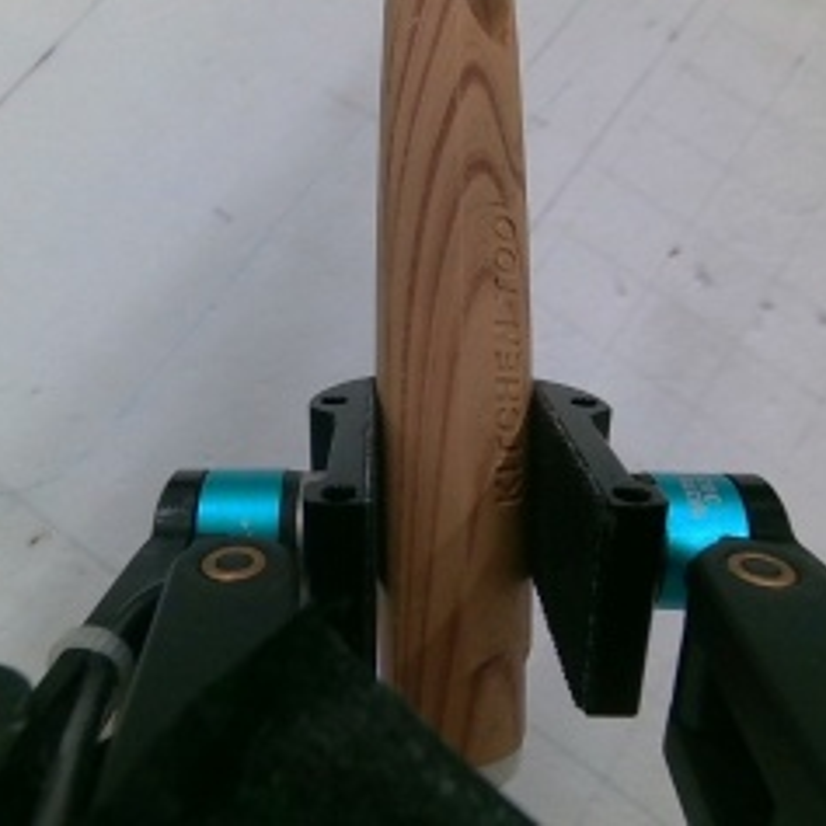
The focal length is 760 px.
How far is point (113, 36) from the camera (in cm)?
19.2
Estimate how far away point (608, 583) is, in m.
0.07
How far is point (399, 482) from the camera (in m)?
0.09
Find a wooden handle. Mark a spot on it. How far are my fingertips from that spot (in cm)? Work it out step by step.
Where the fingertips would meet: pixel (444, 458), depth ≈ 11.4 cm
Wooden handle: pixel (454, 217), depth ≈ 8.6 cm
Ahead = object depth - fingertip depth = 8.6 - 11.4 = -2.8 cm
Right of the fingertips ≈ -0.1 cm
Down from the fingertips ≈ -2.9 cm
Distance = sqrt(ahead^2 + right^2 + down^2) = sqrt((-2.8)^2 + (-0.1)^2 + (-2.9)^2) = 4.0 cm
